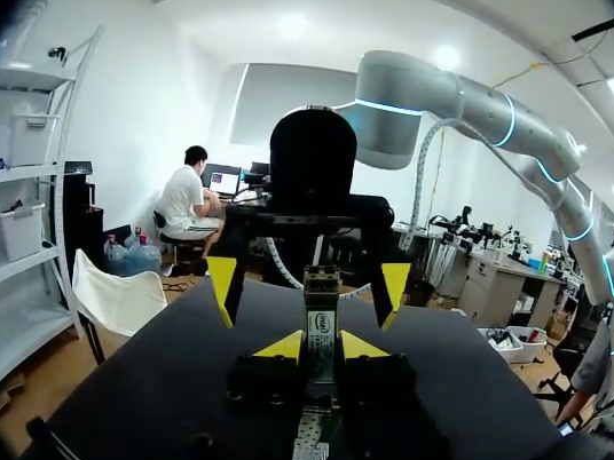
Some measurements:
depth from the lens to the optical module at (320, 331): 0.10 m
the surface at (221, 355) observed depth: 0.30 m
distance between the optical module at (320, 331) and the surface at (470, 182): 3.21 m
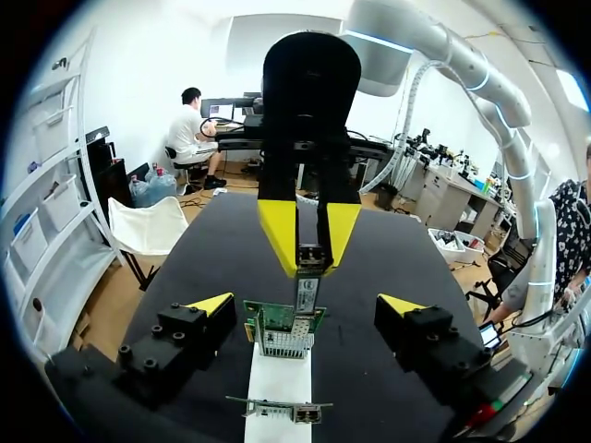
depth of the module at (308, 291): 0.12 m
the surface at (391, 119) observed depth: 2.28 m
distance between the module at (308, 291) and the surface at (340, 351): 0.20 m
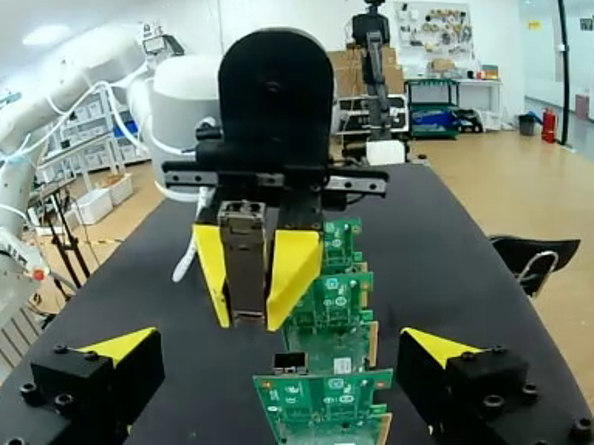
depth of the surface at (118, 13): 3.65 m
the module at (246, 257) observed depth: 0.11 m
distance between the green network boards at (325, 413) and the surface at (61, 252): 1.87 m
